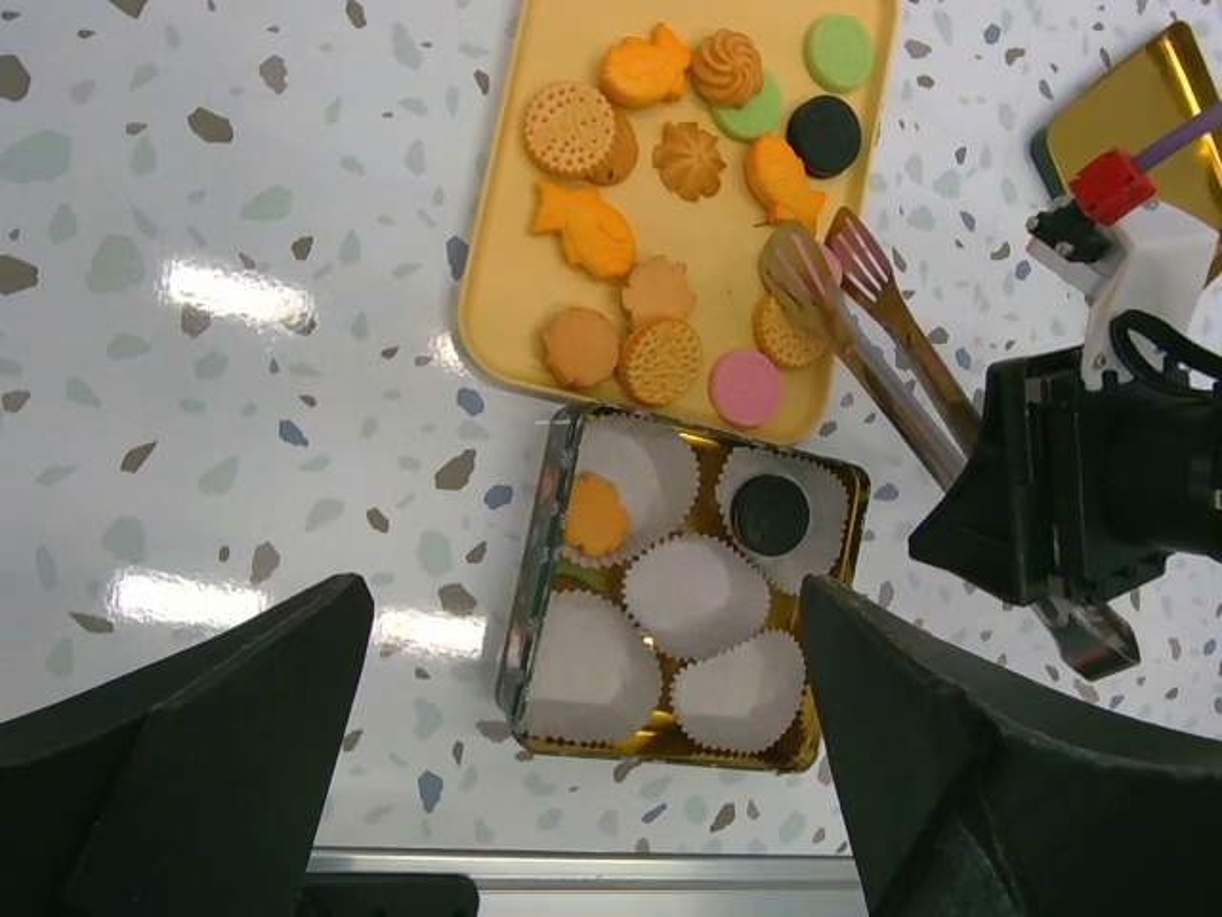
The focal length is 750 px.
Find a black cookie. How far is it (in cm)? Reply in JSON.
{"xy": [825, 128], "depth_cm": 43.3}
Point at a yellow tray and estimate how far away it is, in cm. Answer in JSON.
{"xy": [520, 277], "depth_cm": 38.7}
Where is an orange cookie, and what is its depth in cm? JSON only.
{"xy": [663, 352], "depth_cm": 39.4}
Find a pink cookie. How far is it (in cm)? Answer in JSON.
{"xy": [745, 381], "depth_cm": 42.7}
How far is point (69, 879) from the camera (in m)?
0.067
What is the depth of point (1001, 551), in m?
0.315
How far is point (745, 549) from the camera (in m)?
0.421
